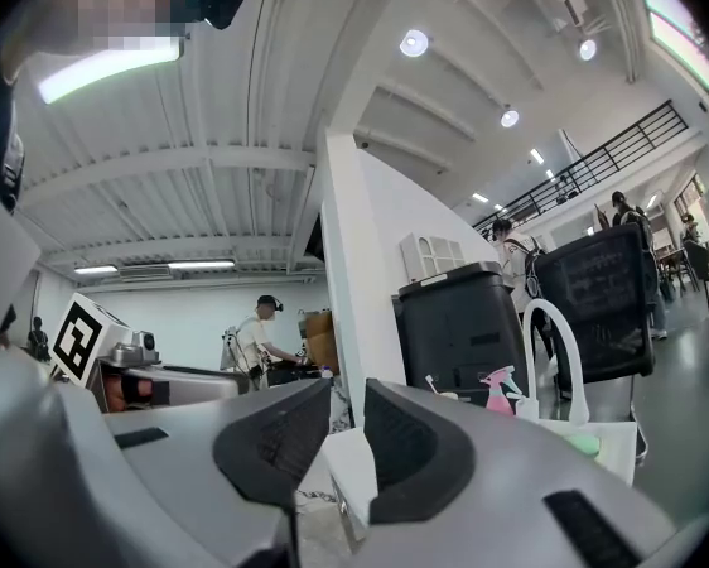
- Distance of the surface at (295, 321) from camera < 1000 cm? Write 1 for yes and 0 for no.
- 1
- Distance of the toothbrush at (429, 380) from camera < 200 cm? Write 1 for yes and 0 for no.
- 1
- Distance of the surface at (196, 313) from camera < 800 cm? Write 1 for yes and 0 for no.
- 1
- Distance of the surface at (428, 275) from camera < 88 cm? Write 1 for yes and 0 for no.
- 0
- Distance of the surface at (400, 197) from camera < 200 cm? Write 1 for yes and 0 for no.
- 0
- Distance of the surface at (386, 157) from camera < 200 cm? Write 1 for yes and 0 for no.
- 0
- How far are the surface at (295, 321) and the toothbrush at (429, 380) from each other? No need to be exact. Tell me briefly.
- The straight-line distance between the surface at (295, 321) and the toothbrush at (429, 380) is 385 cm.
